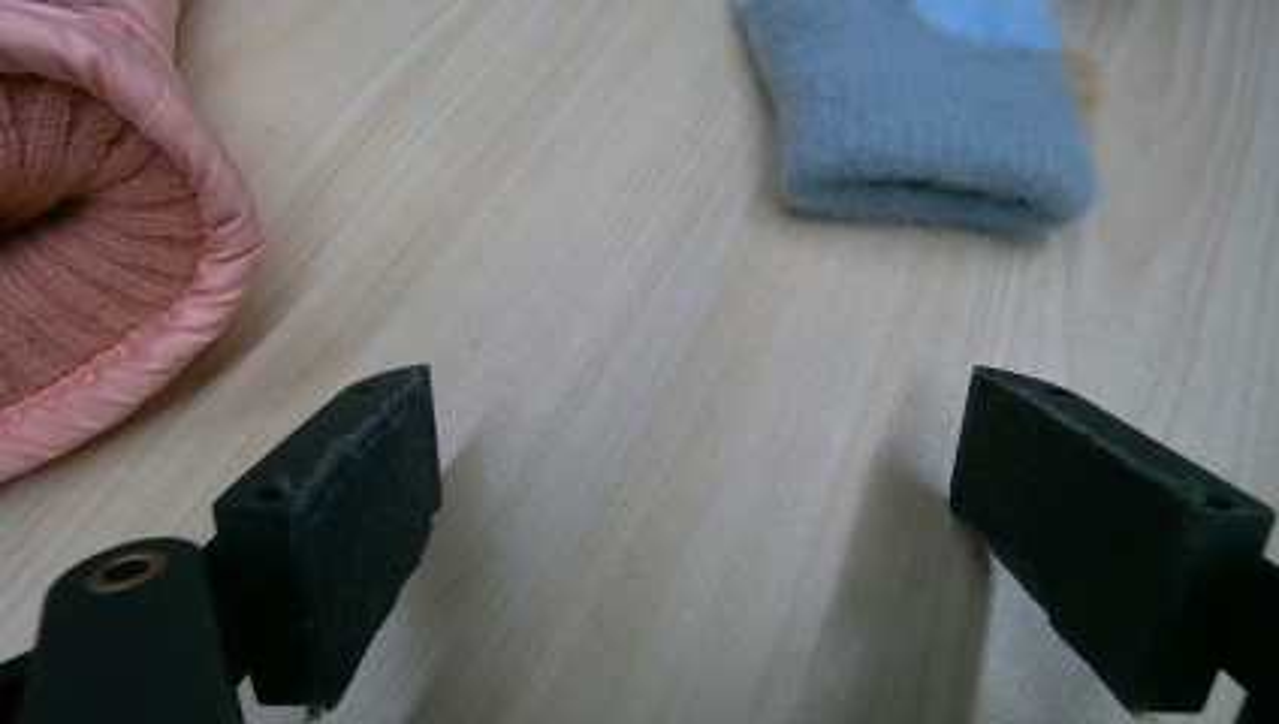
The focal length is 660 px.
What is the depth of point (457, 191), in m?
0.134
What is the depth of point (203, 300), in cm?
10.1
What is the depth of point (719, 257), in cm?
12.7
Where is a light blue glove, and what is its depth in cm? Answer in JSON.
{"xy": [918, 85], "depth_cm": 12.7}
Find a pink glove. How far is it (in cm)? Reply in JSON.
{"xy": [131, 233], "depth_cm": 9.7}
